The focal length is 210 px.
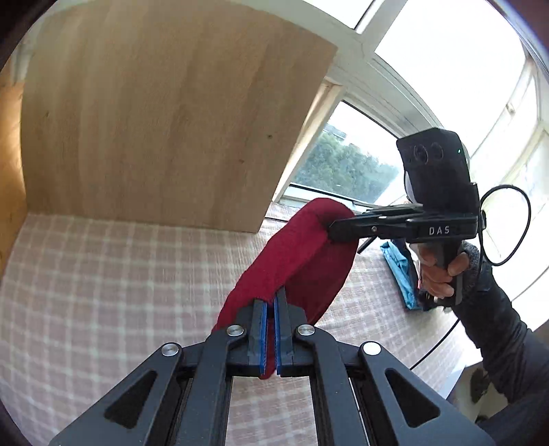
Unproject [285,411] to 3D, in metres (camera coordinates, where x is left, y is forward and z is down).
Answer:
(-0.023, 0.244, 0.277)

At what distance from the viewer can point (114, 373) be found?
185mm

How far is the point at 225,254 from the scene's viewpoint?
39.8cm

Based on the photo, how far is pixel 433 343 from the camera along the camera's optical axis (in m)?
0.47

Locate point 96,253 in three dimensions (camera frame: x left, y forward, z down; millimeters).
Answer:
(304, 276, 35)

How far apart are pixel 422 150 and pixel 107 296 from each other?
0.44m

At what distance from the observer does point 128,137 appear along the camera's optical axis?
24.9 centimetres

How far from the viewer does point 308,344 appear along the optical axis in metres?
0.08

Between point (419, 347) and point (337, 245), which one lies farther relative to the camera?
point (419, 347)

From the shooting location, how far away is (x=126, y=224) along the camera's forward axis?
0.34 meters

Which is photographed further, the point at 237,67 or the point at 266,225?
the point at 266,225

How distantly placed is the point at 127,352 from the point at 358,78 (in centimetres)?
61.1

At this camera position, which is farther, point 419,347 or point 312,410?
point 419,347

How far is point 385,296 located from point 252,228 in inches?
16.03

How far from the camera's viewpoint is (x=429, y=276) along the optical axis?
171mm

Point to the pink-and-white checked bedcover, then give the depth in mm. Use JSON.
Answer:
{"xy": [102, 274], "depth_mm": 263}

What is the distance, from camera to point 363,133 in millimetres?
513

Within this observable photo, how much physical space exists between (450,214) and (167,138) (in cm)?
36.9
